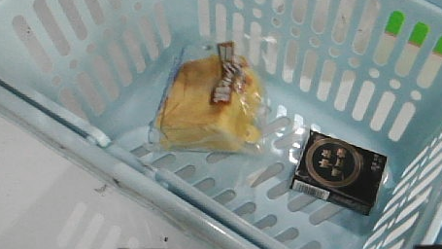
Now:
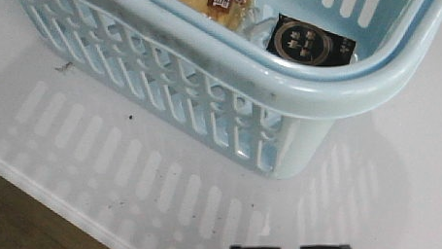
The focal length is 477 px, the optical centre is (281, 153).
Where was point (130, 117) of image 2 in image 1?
[166, 239]
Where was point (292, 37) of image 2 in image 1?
[323, 156]
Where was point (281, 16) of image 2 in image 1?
[311, 132]
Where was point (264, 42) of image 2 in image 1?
[294, 159]
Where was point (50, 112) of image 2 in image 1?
[88, 235]
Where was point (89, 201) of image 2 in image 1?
out of view
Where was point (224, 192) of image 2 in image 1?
out of view
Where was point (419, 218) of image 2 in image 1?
out of view
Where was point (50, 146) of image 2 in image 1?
out of view
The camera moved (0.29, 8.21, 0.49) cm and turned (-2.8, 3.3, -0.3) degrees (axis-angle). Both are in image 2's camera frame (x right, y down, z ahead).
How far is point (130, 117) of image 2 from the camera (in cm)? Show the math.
Match in image 1: (166, 239)
Lens distortion: small
With the camera's turn undone = (166, 239) rotated by (2.8, -3.3, 0.3) degrees = (137, 216)
Shift in y = 216 - 117 = 99 px
Pixels from centre = 216 - 153 = 63 px
Depth = (focal length * move down - pixels from centre * move ahead) / shift = (477 * 8.21 - 63 * 0.49) / 99 = (3916.17 - 30.87) / 99 = 3885.3 / 99 = 39.2 cm
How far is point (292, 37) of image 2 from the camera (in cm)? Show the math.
Match in image 1: (323, 156)
Lens distortion: small
With the camera's turn undone = (323, 156) rotated by (2.8, -3.3, 0.3) degrees = (295, 133)
Shift in y = 133 - 37 = 96 px
Pixels from centre = 133 - 153 = -20 px
Depth = (focal length * move down - pixels from centre * move ahead) / shift = (477 * 8.21 - (-20) * 0.49) / 96 = (3916.17 - (-9.8)) / 96 = 3925.97 / 96 = 40.9 cm
